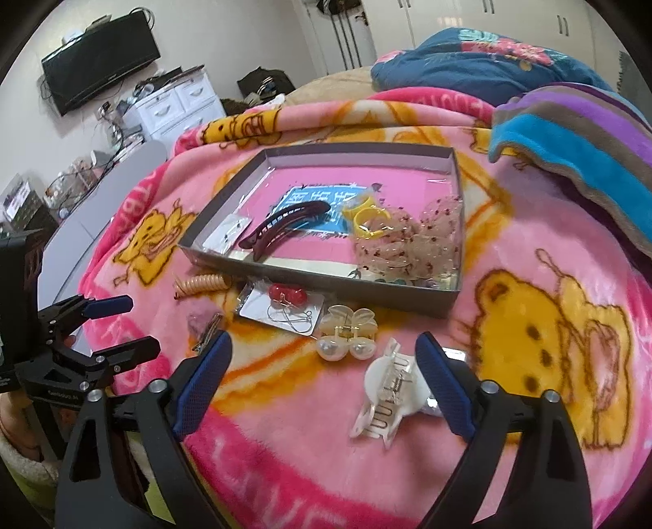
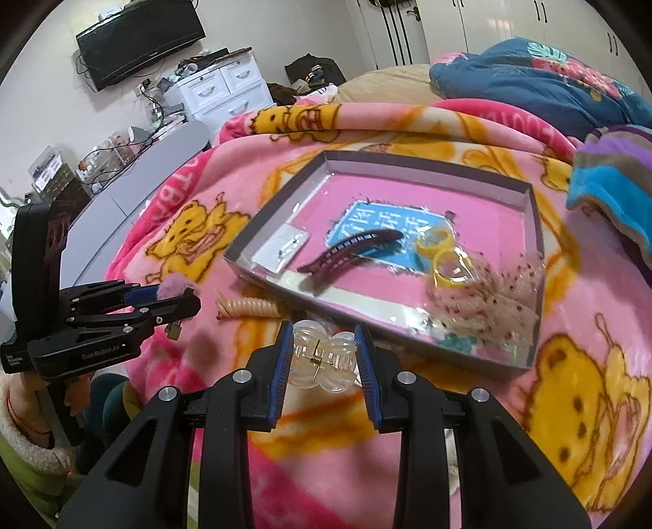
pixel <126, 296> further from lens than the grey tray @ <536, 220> no
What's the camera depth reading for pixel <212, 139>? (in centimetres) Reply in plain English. About 116.2 centimetres from the camera.
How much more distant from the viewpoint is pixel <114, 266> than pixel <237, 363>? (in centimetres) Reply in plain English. Around 18.2 centimetres deeper.
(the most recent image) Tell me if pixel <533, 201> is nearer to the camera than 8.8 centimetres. no
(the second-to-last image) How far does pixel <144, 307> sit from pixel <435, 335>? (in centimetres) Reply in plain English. It comes to 33.1 centimetres.
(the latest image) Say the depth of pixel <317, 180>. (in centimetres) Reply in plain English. Somewhere near 36.1 centimetres.
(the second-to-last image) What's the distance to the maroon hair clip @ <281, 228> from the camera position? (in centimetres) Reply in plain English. It's roughly 27.0 centimetres from the lens.
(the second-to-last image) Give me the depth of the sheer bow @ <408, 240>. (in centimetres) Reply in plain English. 21.1 centimetres, roughly.
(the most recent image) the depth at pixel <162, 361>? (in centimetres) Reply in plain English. 21.8 centimetres.
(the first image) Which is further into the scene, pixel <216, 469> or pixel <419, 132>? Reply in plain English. It's pixel <419, 132>.
